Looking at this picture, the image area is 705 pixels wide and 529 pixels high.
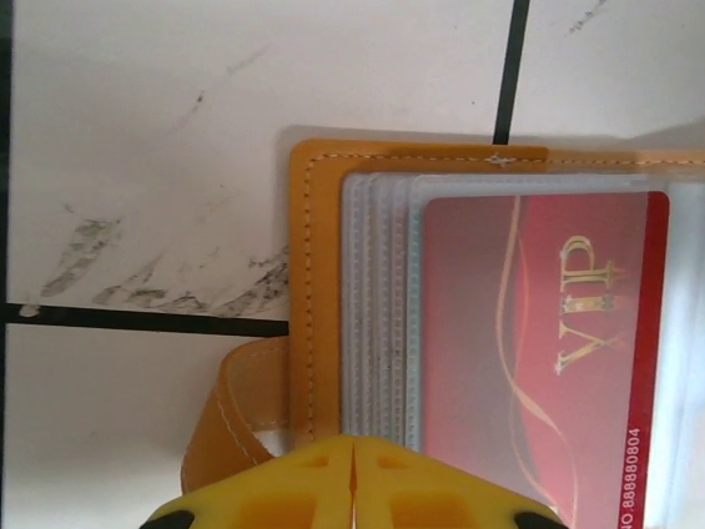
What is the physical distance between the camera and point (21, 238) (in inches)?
3.63

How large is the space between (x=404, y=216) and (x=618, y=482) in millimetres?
80

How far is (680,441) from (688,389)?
15 millimetres

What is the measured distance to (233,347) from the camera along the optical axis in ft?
0.342

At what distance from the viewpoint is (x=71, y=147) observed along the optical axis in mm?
92

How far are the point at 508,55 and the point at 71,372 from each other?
0.374ft

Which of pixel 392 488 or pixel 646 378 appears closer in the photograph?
pixel 392 488

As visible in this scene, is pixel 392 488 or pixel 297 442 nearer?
pixel 392 488

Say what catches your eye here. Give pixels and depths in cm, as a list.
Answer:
- red VIP card (537, 363): 10.5 cm

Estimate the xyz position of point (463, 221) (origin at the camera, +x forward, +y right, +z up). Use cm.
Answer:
(9.9, 2.2, 0.9)

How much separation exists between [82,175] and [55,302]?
0.083 feet

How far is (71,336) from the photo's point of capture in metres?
0.096

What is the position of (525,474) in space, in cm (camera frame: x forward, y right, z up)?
(10.9, 3.9, -4.7)

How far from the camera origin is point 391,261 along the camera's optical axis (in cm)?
10.2

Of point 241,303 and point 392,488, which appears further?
point 241,303

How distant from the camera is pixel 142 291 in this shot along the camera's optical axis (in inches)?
3.87

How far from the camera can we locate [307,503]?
69 millimetres

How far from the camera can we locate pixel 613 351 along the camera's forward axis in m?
0.108
